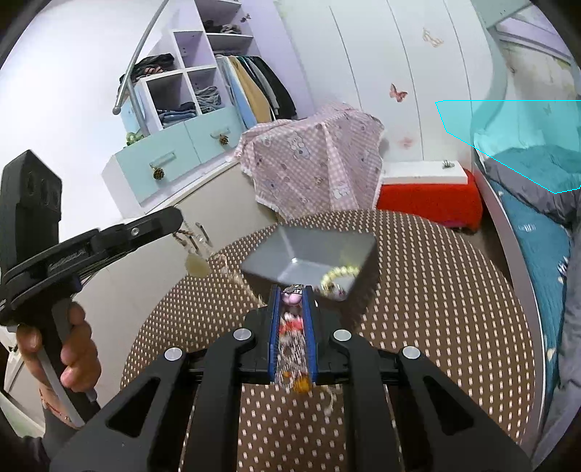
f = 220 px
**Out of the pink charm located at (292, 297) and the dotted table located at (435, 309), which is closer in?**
The pink charm

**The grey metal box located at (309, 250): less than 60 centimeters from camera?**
Yes

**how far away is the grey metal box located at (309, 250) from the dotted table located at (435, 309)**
~18.5 centimeters

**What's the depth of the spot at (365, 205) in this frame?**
~110.4 centimeters

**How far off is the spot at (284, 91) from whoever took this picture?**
~127.2 centimeters

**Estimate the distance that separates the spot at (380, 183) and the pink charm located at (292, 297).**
~128.6 centimeters

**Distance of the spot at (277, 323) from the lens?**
~8.8 centimeters

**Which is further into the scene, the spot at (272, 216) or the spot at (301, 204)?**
The spot at (272, 216)

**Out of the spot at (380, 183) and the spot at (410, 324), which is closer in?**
The spot at (410, 324)

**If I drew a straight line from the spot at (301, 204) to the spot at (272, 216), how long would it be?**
~25.0 centimeters

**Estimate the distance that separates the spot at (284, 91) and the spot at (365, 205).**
~92.3 centimeters

